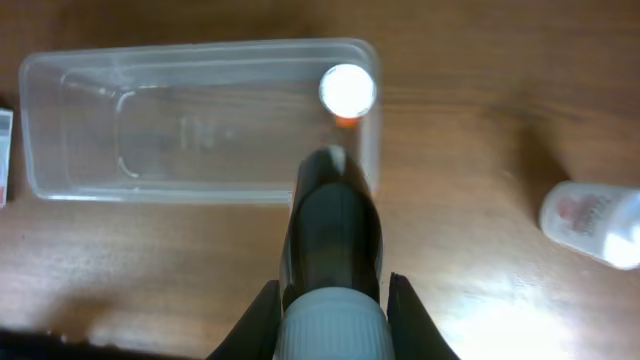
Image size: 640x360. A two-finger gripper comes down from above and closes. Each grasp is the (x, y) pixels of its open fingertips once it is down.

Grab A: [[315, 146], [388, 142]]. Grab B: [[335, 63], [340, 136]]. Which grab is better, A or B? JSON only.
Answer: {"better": "B", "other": "slips"}

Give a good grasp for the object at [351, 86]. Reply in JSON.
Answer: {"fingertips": [[312, 104], [385, 94]]}

